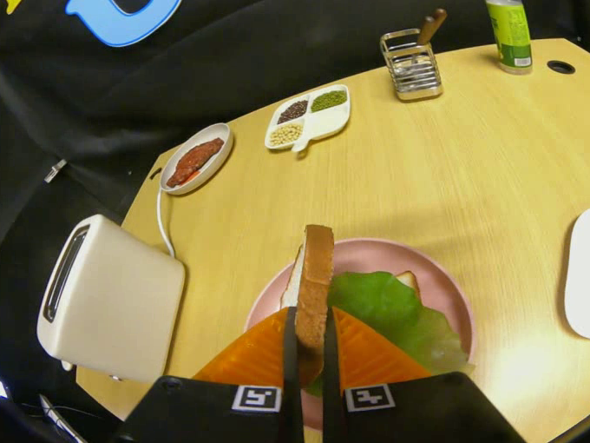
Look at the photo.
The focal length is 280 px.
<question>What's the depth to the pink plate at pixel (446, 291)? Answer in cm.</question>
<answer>Looks like 19.8cm.</answer>
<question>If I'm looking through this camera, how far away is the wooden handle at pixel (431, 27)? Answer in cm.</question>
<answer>Its depth is about 23.8cm.</answer>
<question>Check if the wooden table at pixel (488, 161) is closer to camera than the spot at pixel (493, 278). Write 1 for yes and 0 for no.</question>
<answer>0</answer>
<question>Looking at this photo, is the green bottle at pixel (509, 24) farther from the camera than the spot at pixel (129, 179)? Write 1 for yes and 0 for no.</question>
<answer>0</answer>
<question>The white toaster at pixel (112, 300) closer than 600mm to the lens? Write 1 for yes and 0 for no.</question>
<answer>1</answer>
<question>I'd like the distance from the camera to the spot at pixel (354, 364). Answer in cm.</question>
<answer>Roughly 9.2cm from the viewpoint.</answer>
